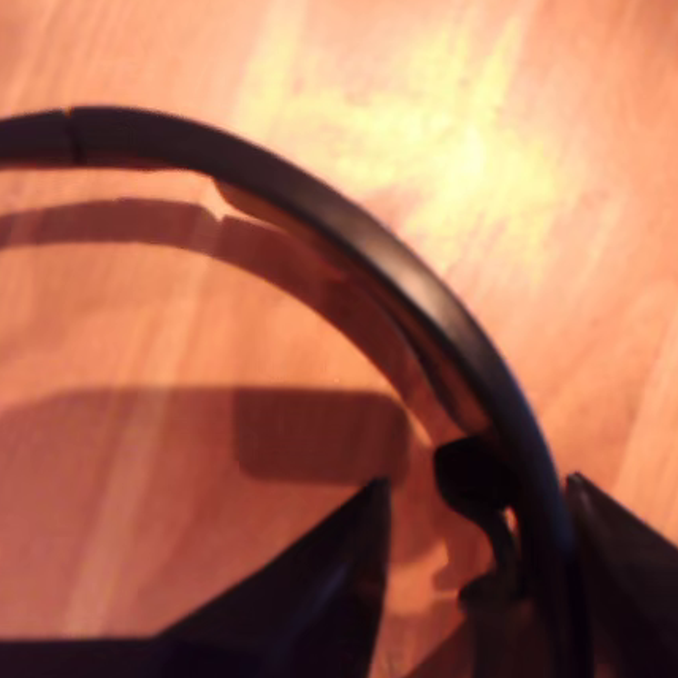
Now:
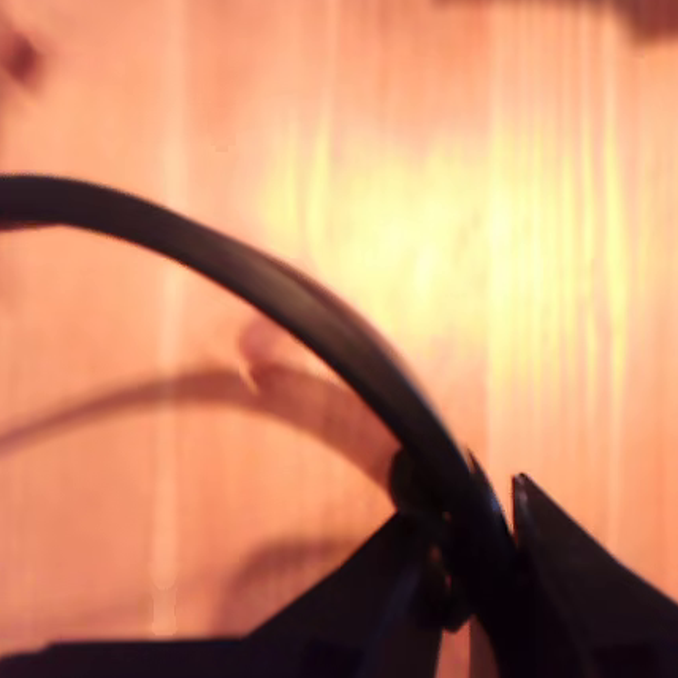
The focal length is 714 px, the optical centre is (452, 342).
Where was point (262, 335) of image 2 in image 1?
hidden
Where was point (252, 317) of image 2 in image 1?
hidden
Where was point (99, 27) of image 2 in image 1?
out of view
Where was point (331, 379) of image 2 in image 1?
hidden
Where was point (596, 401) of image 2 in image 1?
out of view
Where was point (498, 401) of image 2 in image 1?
[646, 426]
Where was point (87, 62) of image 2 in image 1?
out of view
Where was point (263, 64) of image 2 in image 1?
out of view
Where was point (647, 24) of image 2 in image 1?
out of view
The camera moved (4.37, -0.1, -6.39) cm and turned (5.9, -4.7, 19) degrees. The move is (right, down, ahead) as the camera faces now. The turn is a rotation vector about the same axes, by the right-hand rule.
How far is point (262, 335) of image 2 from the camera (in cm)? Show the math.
Same point in image 1: hidden, so can't triangulate
Depth: about 20.3 cm
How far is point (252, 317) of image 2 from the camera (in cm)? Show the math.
Same point in image 1: hidden, so can't triangulate
Depth: about 20.3 cm
